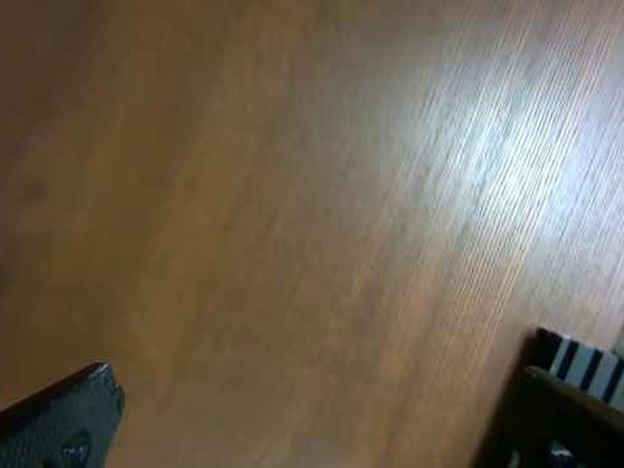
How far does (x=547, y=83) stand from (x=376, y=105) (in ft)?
0.375

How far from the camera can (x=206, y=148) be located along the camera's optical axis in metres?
0.235

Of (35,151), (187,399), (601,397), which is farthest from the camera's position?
(601,397)

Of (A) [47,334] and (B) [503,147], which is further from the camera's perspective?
(B) [503,147]

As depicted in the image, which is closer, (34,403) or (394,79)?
(34,403)

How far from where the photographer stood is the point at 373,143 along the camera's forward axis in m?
0.250

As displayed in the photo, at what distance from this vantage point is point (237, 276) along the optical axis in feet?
0.807

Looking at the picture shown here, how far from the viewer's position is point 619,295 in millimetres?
292

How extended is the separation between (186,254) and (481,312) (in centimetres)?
19.0

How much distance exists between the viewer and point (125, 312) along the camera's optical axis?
0.238 m

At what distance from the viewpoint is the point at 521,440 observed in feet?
0.297

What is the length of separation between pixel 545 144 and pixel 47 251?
11.96 inches

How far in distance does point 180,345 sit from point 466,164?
204 millimetres

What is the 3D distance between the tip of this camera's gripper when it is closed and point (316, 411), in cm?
18.6

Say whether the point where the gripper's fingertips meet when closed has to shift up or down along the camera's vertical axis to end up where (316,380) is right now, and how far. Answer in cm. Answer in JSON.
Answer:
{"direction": "down", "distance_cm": 5.6}

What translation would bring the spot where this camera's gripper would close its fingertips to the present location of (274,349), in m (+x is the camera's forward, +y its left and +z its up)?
(0.160, 0.022, -0.035)

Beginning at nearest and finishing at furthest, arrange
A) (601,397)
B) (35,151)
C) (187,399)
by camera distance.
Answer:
(35,151)
(187,399)
(601,397)

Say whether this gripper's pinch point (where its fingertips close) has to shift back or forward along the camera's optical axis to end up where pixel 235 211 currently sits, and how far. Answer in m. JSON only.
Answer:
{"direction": "forward", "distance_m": 0.146}

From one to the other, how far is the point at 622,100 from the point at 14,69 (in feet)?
1.188

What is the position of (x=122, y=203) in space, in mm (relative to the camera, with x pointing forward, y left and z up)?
(231, 104, 17)

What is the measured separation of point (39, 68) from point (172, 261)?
0.398ft

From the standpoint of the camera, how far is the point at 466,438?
0.932 ft

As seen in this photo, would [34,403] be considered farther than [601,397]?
No

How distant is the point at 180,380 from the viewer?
248mm

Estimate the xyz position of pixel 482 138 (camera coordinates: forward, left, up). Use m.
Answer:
(0.261, -0.106, 0.059)

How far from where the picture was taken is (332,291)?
256 mm

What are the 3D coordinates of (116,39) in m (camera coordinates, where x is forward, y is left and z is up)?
(0.221, 0.103, 0.103)
